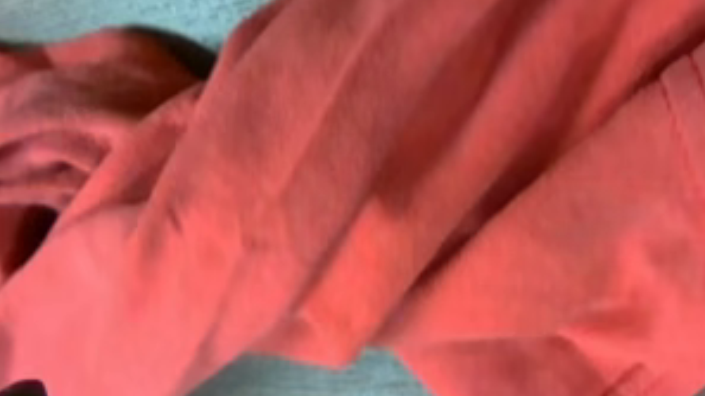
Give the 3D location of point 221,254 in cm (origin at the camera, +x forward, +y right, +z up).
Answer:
(16.1, -2.6, -1.1)

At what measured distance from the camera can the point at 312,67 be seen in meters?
0.141

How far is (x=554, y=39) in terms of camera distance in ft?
0.456

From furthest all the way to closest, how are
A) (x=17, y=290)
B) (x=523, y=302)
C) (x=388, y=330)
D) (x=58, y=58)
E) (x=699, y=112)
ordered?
(x=58, y=58) → (x=17, y=290) → (x=388, y=330) → (x=523, y=302) → (x=699, y=112)

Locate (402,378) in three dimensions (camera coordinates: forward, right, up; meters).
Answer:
(0.224, 0.015, -0.051)

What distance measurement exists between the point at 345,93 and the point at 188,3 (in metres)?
0.099

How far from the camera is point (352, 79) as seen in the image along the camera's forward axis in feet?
0.452

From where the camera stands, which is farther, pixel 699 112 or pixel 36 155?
pixel 36 155

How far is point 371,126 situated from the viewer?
14.2cm

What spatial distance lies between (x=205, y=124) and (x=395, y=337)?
63mm

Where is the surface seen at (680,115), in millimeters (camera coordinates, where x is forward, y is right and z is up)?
(130, 57, 14)

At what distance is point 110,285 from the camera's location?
0.182 m

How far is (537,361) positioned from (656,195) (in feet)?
0.187

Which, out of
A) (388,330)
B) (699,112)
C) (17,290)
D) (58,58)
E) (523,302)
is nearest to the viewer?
(699,112)

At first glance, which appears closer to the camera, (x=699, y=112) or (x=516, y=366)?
(x=699, y=112)

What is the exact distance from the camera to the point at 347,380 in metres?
0.233

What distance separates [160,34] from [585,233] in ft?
0.462

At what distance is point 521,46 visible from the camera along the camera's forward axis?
14.0cm

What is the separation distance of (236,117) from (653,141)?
7.8 cm

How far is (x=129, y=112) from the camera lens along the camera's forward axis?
20.2 centimetres

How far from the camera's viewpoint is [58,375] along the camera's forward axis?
0.207m

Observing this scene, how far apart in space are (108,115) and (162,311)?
0.183 ft

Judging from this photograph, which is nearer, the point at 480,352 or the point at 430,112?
the point at 430,112
